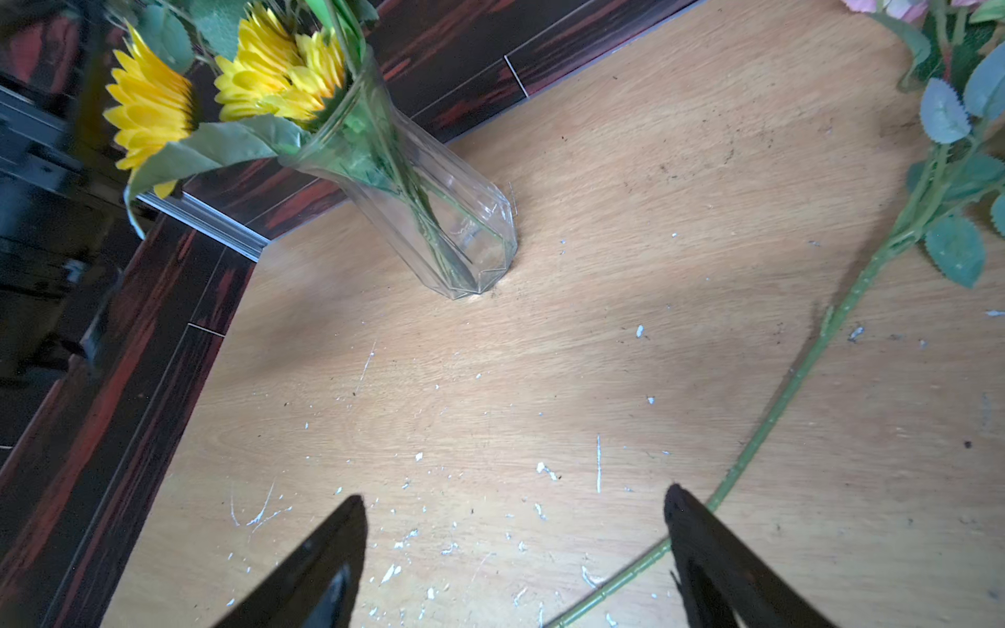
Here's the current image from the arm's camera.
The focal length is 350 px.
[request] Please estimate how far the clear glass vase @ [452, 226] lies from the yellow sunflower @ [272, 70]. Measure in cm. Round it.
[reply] 15
